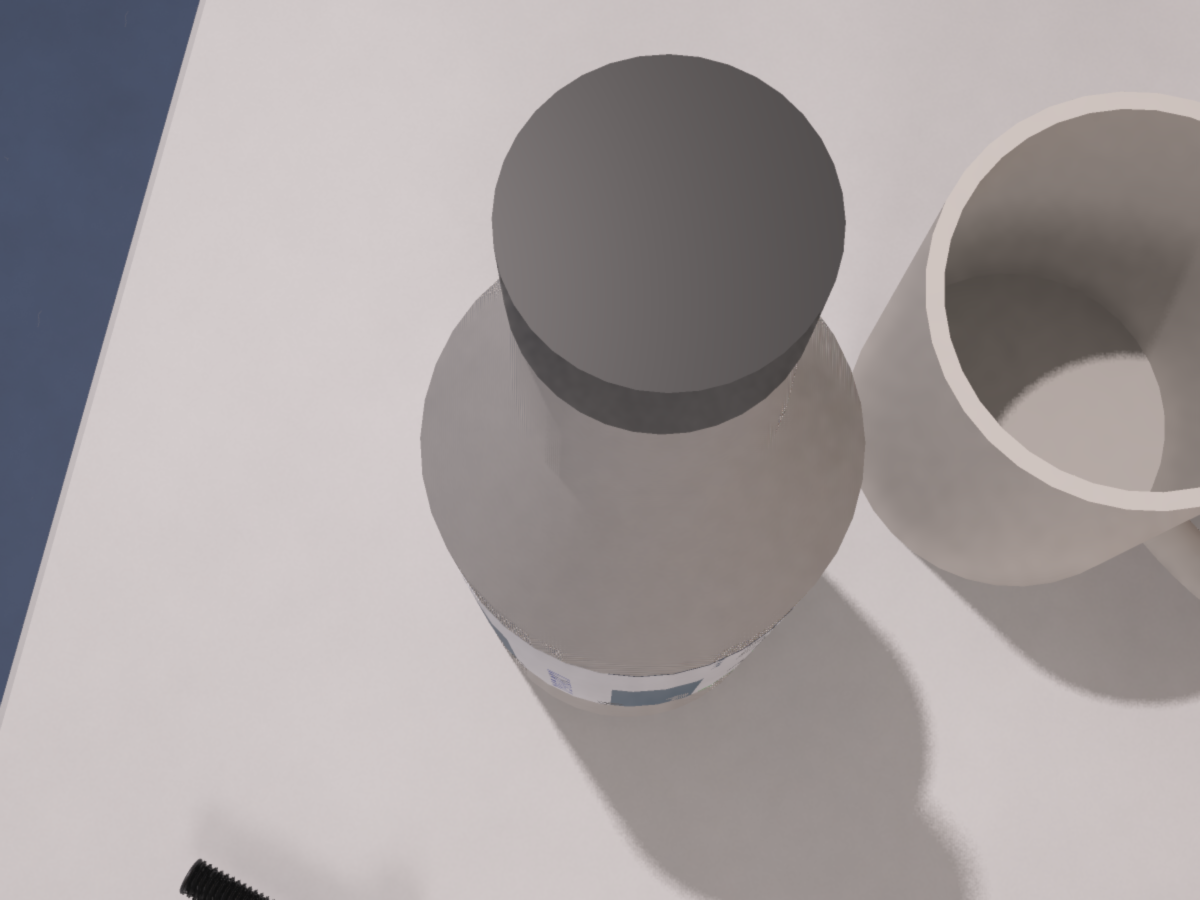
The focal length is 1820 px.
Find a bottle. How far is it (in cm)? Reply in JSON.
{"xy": [649, 386], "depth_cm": 15.1}
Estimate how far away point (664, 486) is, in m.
0.193
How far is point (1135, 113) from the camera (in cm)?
30.0
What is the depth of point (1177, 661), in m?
0.377
